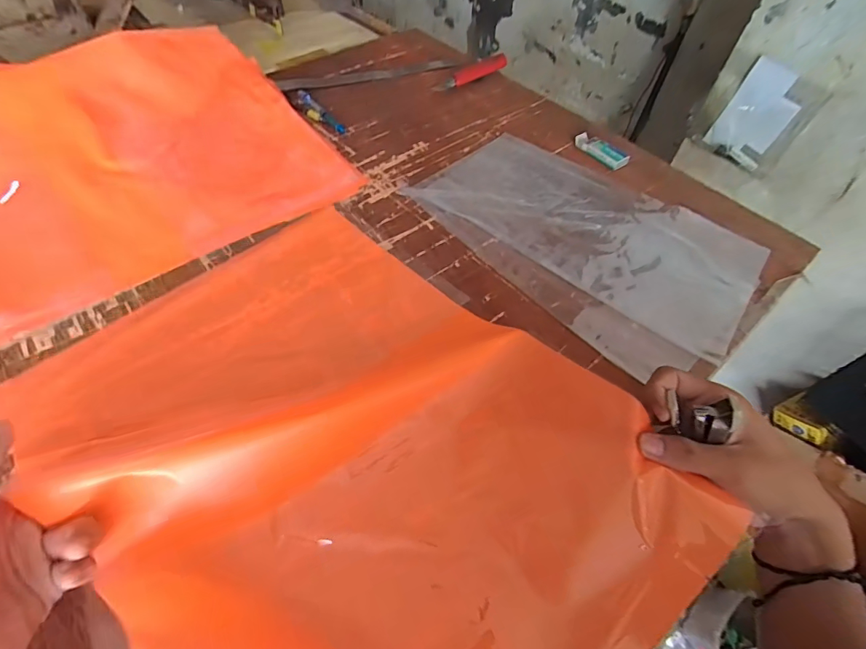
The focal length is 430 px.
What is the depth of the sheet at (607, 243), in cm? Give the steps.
Edge pixels: (404, 187), (729, 348)
Actual size ≈ 43.5 cm
Size in the image = sqrt((729 - 404)^2 + (348 - 187)^2) = 363 px
Depth = focal length * actual size / size in the image = 430 * 43.5 / 363 = 51.5 cm
